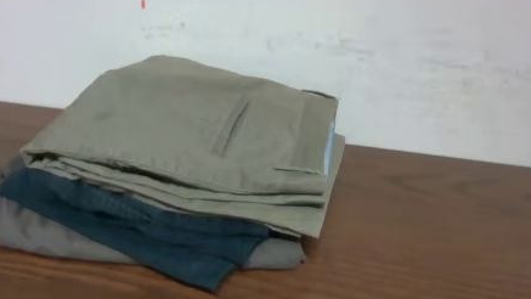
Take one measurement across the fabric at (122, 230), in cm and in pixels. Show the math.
True size ≈ 20.6 cm
Opposite edges: (19, 205), (245, 260)
Size in the image = √((245 − 19)² + (260 − 205)²) = 233 px
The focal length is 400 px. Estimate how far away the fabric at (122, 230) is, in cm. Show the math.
Depth = focal length × true size / size in the image = 400 × 20.6 / 233 = 35.4 cm
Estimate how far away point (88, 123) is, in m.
0.369
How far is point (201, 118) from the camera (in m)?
0.422
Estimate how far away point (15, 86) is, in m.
0.602
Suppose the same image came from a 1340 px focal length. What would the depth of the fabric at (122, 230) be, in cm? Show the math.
Depth = focal length × true size / size in the image = 1340 × 20.6 / 233 = 118.5 cm
